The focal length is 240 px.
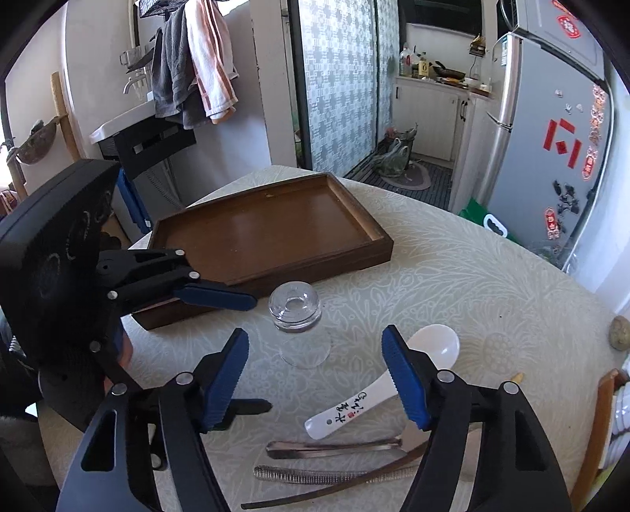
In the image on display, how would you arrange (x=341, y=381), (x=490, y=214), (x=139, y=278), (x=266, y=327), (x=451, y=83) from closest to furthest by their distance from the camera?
(x=139, y=278)
(x=341, y=381)
(x=266, y=327)
(x=490, y=214)
(x=451, y=83)

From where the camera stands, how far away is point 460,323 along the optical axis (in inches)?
7.61

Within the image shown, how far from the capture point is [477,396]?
6.3 centimetres

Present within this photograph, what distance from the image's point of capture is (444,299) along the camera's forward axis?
21.5 centimetres

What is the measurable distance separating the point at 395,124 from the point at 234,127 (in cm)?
156.6

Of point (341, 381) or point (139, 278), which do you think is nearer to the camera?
point (139, 278)

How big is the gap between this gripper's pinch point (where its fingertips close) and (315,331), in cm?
7.7

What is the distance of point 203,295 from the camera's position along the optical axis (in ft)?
0.506

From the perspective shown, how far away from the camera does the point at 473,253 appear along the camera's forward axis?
255 millimetres

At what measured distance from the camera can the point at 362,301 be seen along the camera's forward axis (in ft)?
0.730

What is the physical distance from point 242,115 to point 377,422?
0.791 metres

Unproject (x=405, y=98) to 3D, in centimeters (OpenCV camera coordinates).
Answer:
(73.2, -133.7, 149.5)

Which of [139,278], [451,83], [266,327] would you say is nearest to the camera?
[139,278]

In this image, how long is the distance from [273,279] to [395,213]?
197 millimetres

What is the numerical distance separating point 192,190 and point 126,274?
1.116 meters

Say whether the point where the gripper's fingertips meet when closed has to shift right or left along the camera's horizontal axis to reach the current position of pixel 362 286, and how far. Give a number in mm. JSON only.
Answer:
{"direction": "right", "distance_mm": 46}

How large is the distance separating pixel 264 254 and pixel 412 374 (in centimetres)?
21.2

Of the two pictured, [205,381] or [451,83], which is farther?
[451,83]

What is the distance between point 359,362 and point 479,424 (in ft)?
0.387

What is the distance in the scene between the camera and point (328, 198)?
1.082ft

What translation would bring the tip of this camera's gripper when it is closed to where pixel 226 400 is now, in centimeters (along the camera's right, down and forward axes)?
(-3.5, 1.6, -5.0)

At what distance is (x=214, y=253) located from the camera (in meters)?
0.270

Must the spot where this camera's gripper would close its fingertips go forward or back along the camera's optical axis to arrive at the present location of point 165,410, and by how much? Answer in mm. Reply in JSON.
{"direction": "back", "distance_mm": 74}

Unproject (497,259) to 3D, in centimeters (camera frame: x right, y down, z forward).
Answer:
(23.5, -0.8, 24.5)

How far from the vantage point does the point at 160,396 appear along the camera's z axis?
0.200 ft

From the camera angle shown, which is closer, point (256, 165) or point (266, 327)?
point (266, 327)

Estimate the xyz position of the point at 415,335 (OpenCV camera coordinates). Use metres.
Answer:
(0.081, 0.056, 0.176)
